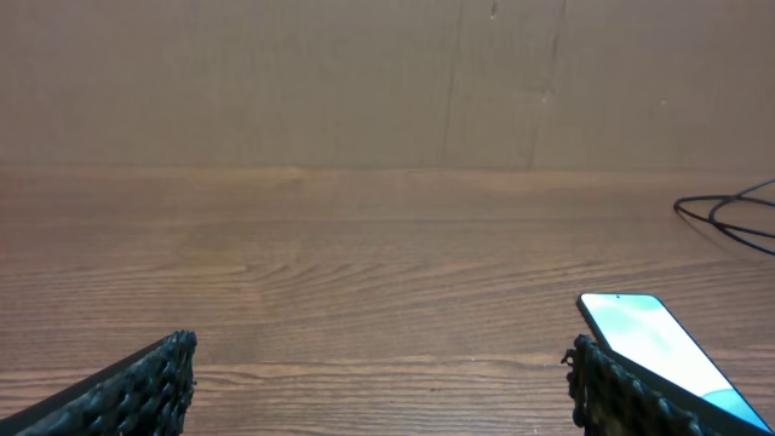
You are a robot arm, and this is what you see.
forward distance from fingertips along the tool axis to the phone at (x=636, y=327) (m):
0.184
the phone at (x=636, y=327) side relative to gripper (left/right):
right
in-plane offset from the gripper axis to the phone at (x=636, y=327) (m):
0.209 to the right, 0.154 down
